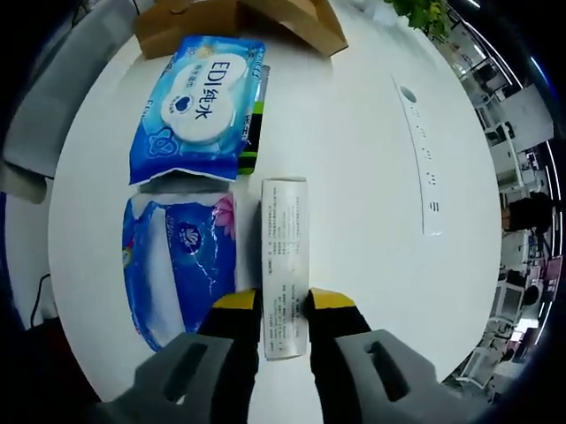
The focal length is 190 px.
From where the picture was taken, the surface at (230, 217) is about 121 mm away.
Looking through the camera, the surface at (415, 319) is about 181 mm away.
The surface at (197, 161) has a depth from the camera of 122 mm.
